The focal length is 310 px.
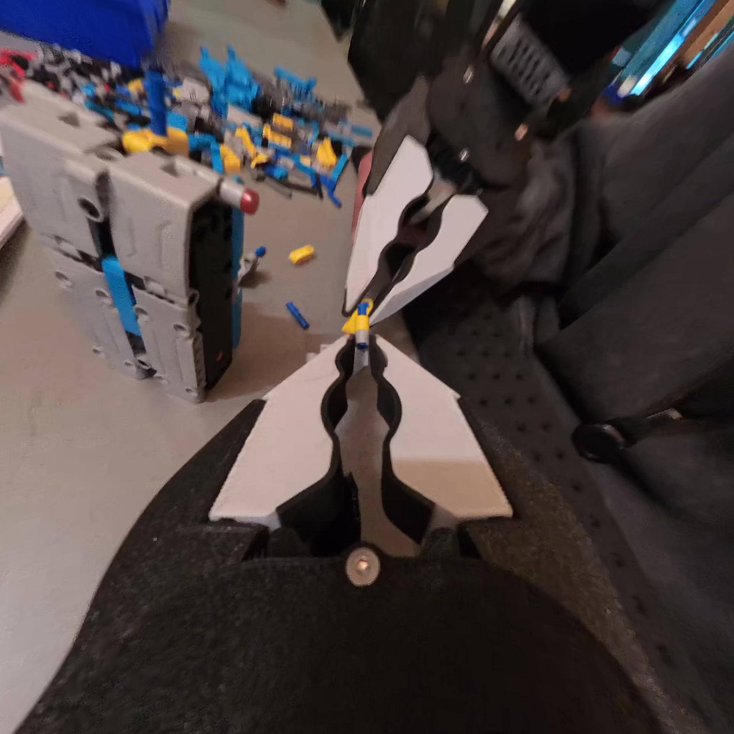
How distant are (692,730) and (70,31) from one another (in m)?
0.588

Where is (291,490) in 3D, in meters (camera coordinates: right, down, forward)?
(-0.017, 0.027, 0.068)

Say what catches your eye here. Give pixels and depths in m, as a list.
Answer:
- grey table (59, 437): 0.142 m
- blue pin (297, 315): 0.225 m

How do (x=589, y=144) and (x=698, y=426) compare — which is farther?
(x=589, y=144)

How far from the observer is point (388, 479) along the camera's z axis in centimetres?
7.2

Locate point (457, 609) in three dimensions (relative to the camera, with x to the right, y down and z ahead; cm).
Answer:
(1.4, 3.7, 4.7)

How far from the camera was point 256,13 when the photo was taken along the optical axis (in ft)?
2.183

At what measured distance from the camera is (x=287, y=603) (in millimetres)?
47

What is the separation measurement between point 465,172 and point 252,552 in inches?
8.37

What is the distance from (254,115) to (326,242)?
9.13 inches

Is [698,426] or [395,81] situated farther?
[395,81]

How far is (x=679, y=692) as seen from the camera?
0.151m

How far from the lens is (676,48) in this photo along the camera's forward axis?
3417 mm

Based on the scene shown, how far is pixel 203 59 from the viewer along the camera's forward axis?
15.70 inches

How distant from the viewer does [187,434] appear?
16.1 centimetres

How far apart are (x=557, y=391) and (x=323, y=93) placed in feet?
1.971

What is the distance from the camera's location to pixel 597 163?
0.302 metres
